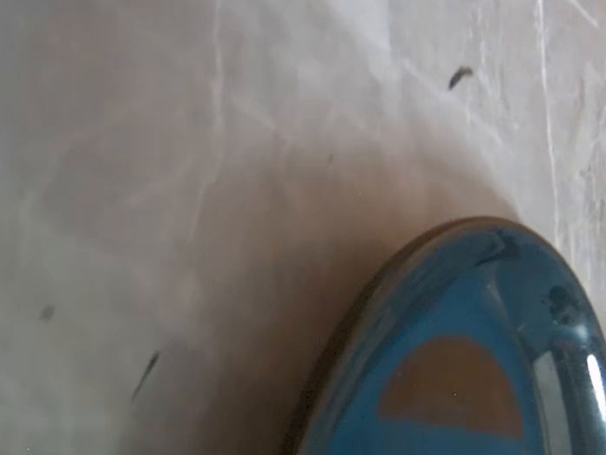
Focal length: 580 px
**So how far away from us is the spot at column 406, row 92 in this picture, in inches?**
6 in.

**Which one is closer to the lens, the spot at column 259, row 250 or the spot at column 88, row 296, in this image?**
The spot at column 88, row 296.

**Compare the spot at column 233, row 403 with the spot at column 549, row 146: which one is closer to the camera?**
The spot at column 233, row 403.

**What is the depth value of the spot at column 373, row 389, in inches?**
5 in.

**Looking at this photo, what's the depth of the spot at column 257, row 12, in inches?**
5 in.

